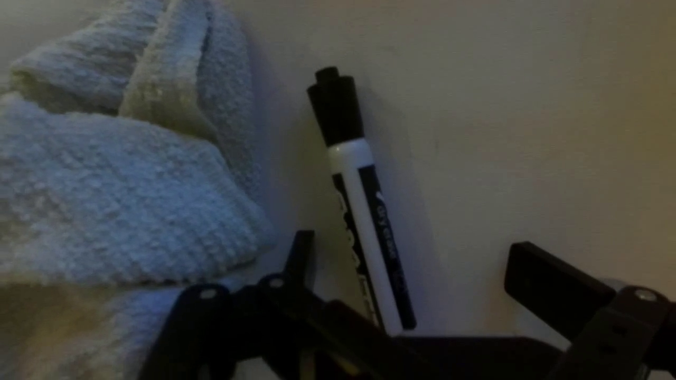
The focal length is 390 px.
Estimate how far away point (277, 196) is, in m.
0.159
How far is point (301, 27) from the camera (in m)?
0.154
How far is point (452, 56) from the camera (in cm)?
14.9
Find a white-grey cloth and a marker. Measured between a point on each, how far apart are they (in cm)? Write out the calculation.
White-grey cloth: at (132, 212), depth ≈ 10.8 cm
Marker: at (331, 93), depth ≈ 13.7 cm
Offset in the image plane ≈ 6.8 cm
Depth offset = 13.7 - 10.8 = 2.9 cm
Straight-line distance = sqrt(offset in the image plane^2 + depth offset^2) = sqrt(6.8^2 + 2.9^2) = 7.4 cm
